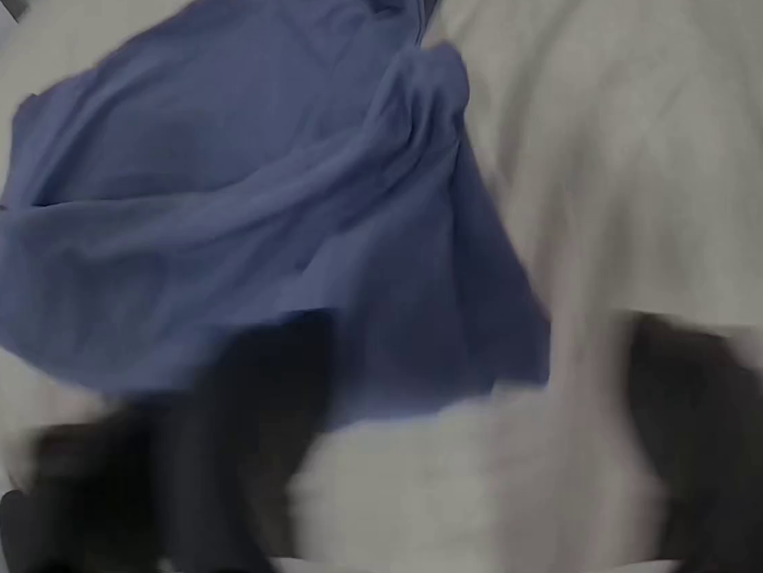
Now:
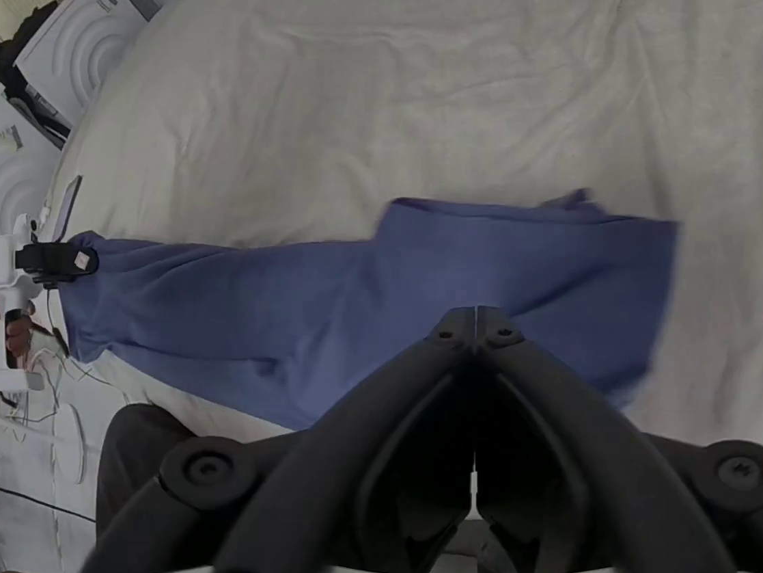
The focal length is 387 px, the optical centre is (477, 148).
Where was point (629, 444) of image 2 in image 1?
on the gripper
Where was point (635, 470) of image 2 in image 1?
on the gripper
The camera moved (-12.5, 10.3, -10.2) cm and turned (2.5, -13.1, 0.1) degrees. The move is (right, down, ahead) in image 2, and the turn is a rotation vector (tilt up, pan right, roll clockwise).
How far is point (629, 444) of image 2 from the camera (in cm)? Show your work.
Match in image 1: it moves with the camera, so can't triangulate
Depth ≈ 4.9 cm
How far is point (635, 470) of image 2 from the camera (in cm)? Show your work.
Match in image 1: it moves with the camera, so can't triangulate
Depth ≈ 4.3 cm
